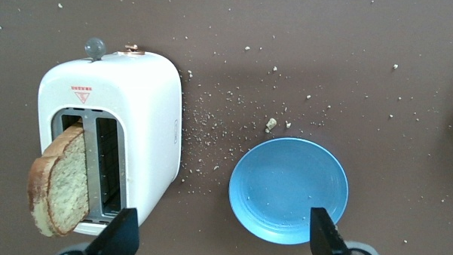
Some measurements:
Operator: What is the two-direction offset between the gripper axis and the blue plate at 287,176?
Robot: It's 8.5 cm right and 9.1 cm down.
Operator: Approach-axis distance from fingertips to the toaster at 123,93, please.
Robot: 16.2 cm or so.
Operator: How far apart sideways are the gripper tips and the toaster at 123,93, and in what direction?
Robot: Estimate: 12.2 cm left.
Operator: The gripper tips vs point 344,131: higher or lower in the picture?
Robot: The gripper tips are lower in the picture.
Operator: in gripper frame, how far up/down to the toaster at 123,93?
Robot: It's 6.0 cm up.
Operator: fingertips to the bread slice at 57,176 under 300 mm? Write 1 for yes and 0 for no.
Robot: 1
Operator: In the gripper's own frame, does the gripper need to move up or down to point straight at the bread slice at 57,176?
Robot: Shift down.
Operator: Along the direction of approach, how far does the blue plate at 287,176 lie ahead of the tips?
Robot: Still 32.9 cm.
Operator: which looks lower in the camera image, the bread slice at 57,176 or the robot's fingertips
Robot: The robot's fingertips are lower in the camera image.
